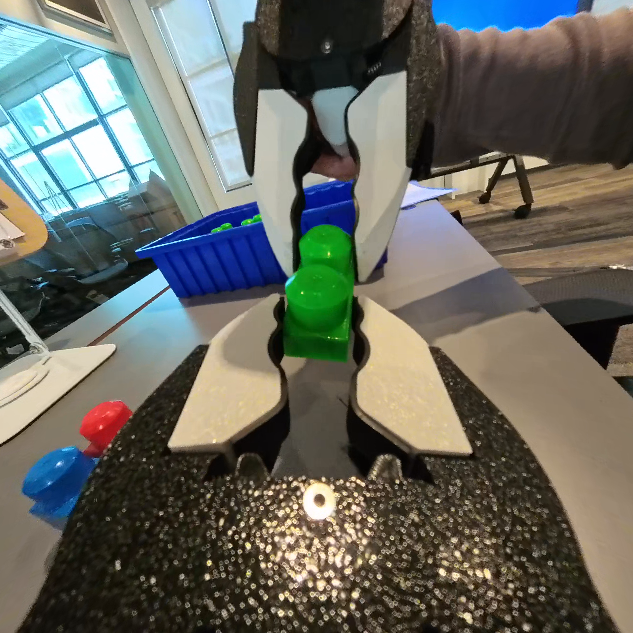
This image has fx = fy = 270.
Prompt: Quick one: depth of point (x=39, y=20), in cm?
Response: 231.5

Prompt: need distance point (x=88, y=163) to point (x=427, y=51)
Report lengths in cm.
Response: 601.1

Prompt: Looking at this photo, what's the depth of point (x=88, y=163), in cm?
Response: 424.9

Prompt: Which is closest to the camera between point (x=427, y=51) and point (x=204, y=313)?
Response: point (x=427, y=51)

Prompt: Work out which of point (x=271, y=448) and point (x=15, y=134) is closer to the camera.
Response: point (x=271, y=448)

